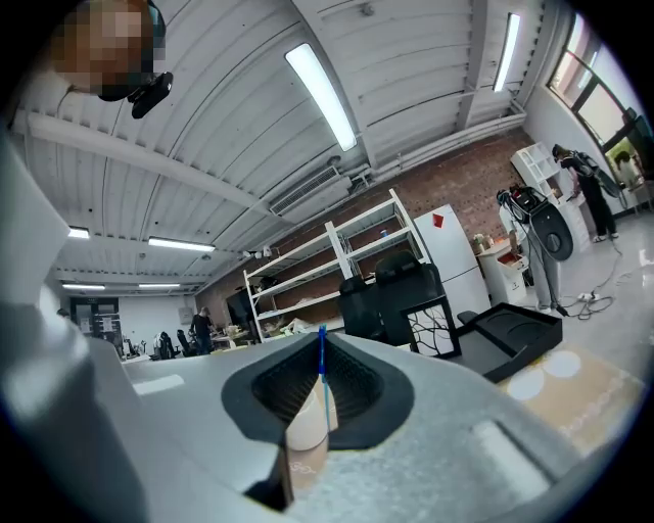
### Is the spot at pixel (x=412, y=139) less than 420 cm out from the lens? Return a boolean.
True

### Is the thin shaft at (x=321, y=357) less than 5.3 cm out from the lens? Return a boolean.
False

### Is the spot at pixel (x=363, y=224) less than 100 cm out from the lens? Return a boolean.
False

